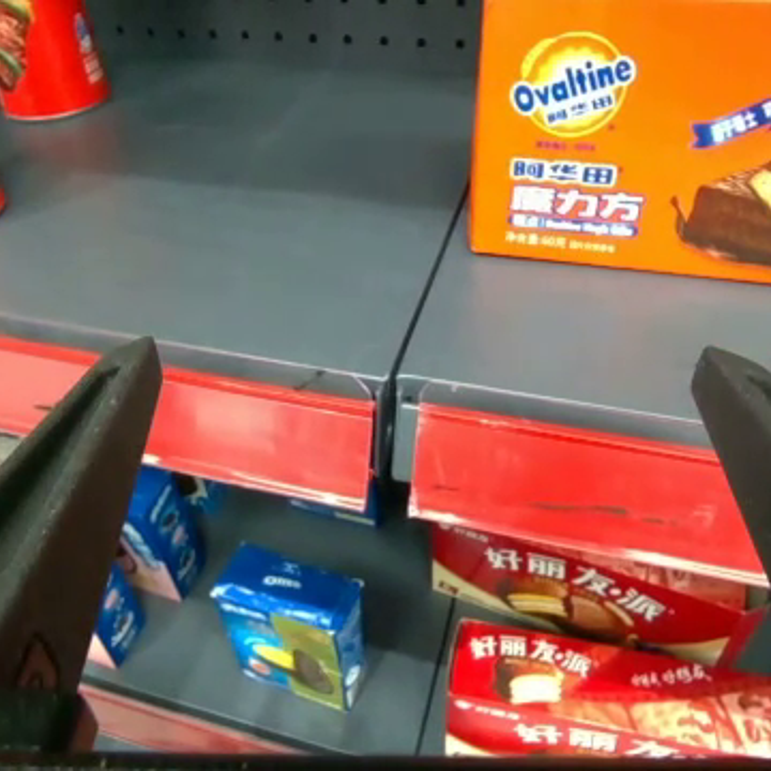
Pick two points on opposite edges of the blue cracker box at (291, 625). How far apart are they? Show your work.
True size ≈ 11.2 cm
Endpoints: (219, 602), (362, 648)
Size in the image = √((362 − 219)² + (648 − 602)²) = 150 px
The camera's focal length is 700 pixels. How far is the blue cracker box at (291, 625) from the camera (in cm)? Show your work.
Depth = focal length × true size ÷ size in the image = 700 × 11.2 ÷ 150 = 52.3 cm
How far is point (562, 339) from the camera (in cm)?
25.5
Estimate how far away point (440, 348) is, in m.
0.26
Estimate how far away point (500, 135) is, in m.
0.26
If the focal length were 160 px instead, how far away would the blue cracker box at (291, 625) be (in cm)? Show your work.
Depth = focal length × true size ÷ size in the image = 160 × 11.2 ÷ 150 = 11.9 cm
